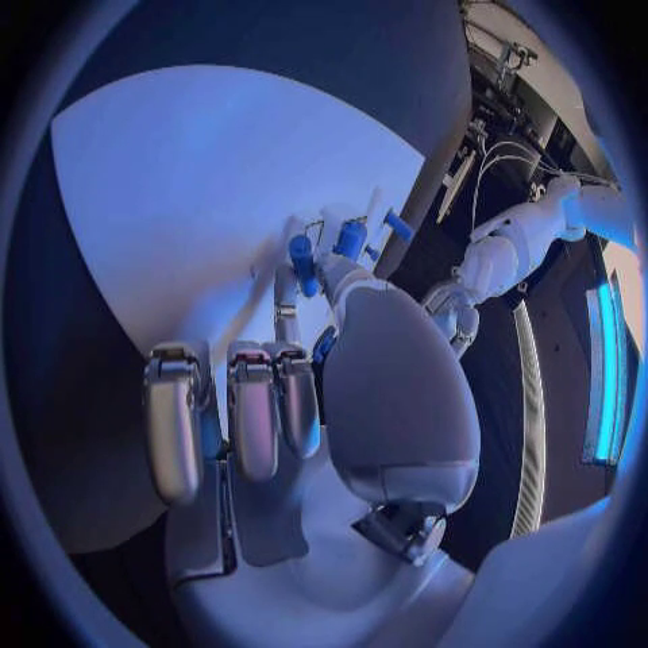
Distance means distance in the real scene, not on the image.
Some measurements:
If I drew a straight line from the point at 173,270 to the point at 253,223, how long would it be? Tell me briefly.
About 2.0 inches apart.
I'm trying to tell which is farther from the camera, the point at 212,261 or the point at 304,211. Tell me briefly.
The point at 304,211.
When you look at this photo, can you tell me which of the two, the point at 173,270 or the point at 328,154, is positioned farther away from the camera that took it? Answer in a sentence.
The point at 328,154 is further away.
